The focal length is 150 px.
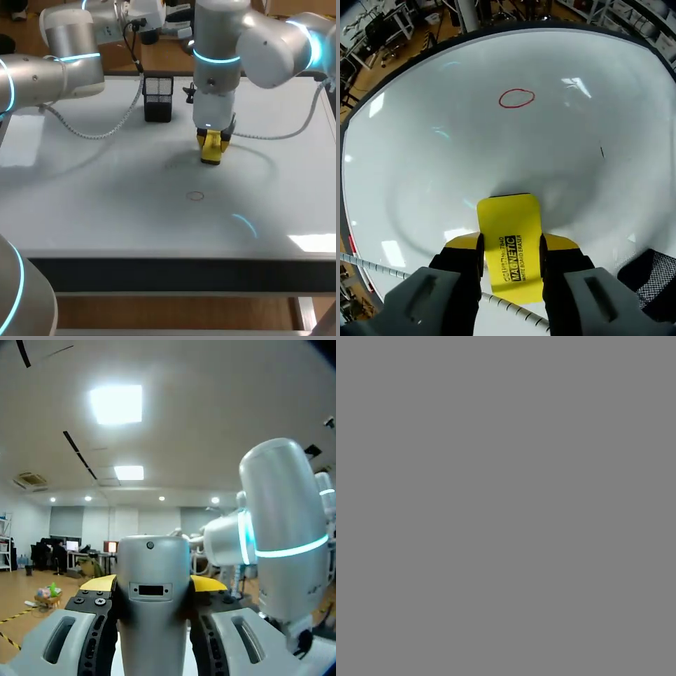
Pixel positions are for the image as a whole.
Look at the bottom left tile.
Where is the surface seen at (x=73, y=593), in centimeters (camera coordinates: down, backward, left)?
(170.0, -212.4, 184.8)

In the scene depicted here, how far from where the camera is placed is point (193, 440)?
217.6 centimetres

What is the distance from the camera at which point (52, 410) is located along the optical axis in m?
1.125

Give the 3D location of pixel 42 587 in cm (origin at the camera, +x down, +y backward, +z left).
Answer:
(165.8, -192.2, 258.0)

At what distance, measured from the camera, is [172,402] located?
1448 millimetres

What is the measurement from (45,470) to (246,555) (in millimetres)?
3704

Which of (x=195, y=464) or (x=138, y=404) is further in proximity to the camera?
(x=195, y=464)

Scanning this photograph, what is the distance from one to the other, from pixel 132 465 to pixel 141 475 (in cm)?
44.3

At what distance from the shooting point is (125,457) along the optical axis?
8.396ft

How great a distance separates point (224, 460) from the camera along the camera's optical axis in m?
2.722

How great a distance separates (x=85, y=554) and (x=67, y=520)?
1537 mm

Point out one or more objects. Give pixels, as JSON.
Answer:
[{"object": "grey cylindrical inspection probe", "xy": [154, 613]}]

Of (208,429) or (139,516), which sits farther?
(139,516)

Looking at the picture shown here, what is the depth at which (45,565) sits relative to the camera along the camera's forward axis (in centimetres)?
335.4

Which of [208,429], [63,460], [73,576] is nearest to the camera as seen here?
[208,429]

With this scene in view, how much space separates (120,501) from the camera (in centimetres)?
461.7

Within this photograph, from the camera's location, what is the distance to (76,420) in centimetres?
145.8

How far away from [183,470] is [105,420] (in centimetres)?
197.6
